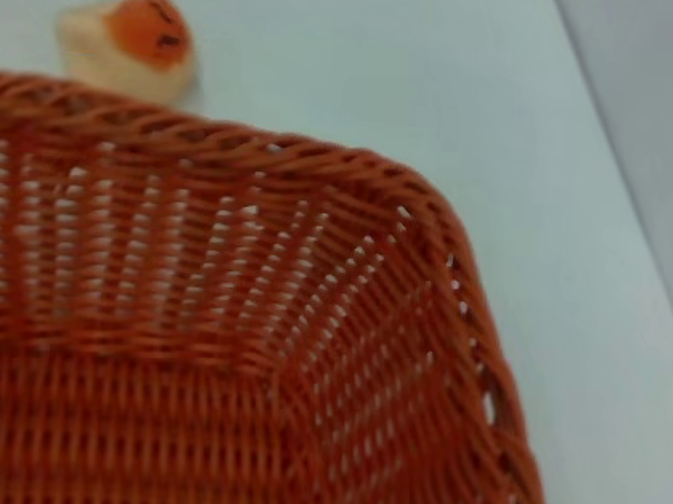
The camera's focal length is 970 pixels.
the point at 235,8 camera distance: 0.524 meters
sensor-to-point at 429,34 distance: 0.567 meters
measured depth of the point at 662,304: 0.469 meters
camera-to-point at 501,185 distance: 0.498 meters
direct distance the point at 235,8–the point at 662,304: 0.267 meters
